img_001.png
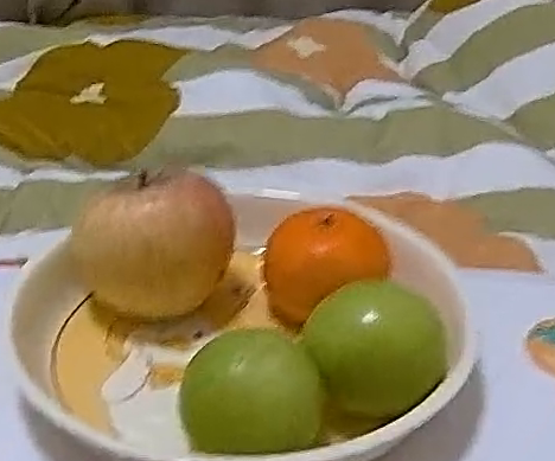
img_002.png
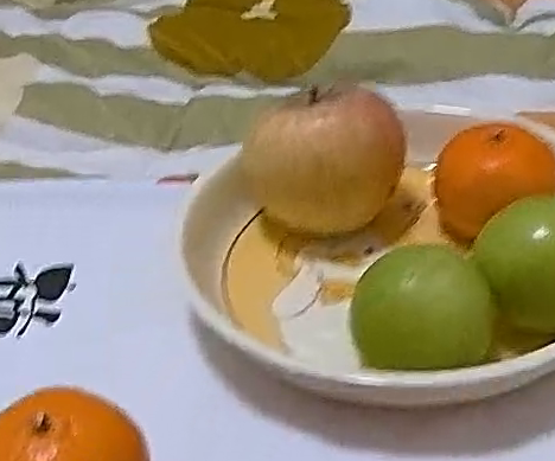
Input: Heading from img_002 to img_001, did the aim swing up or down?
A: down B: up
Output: B
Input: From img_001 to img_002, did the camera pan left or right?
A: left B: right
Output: A
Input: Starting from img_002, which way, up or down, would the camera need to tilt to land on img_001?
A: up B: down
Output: A
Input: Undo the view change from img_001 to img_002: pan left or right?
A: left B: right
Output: B
